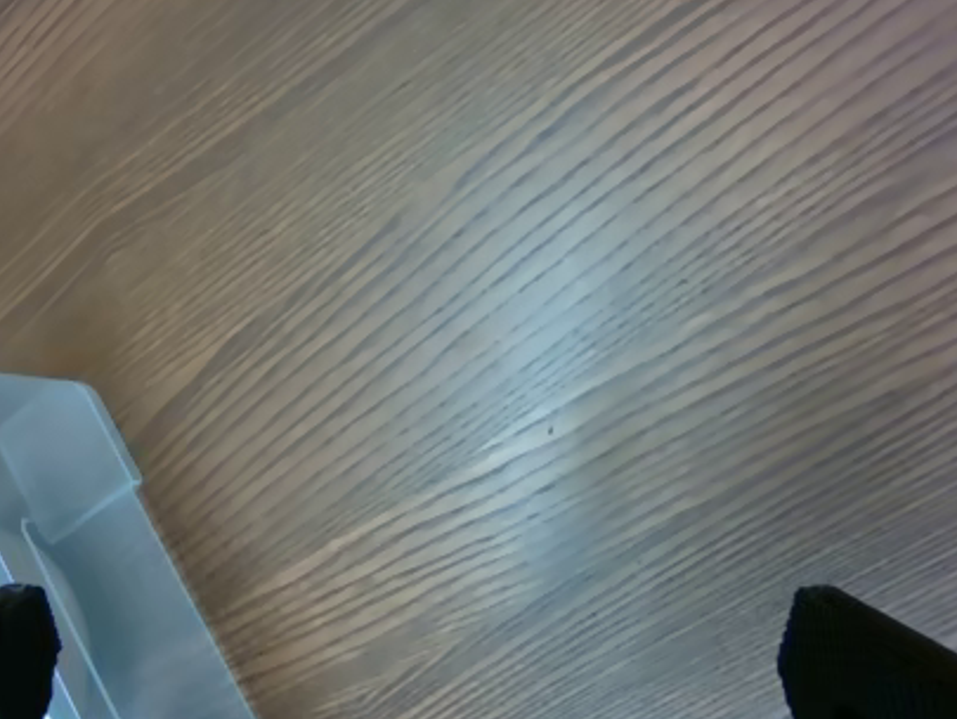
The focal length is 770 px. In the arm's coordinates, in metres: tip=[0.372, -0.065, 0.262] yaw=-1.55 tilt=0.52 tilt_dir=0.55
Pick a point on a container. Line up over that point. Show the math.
Container: pixel (138, 698)
Spot straight below the gripper: (574, 432)
Offset right in the picture ≈ -0.234 m
Offset up in the picture ≈ -0.153 m
Picture right, in the arm's axes = (cos(yaw), sin(yaw)) = (cos(-1.55), sin(-1.55)) = (0.021, -1.000)
Picture up, in the arm's axes = (-sin(yaw), cos(yaw)) = (1.000, 0.021)
Move = offset right · picture right + offset up · picture up = -0.234 · (0.021, -1.000) + (-0.153) · (1.000, 0.021) = (-0.158, 0.231) m
Goal = tip + move = (0.372, -0.065) + (-0.158, 0.231) = (0.214, 0.166) m
Length of the move = √((-0.158)² + 0.231²) = 0.280 m
Lined up before the move (within 0.02 m)? 0.280 ≥ 0.02, so no
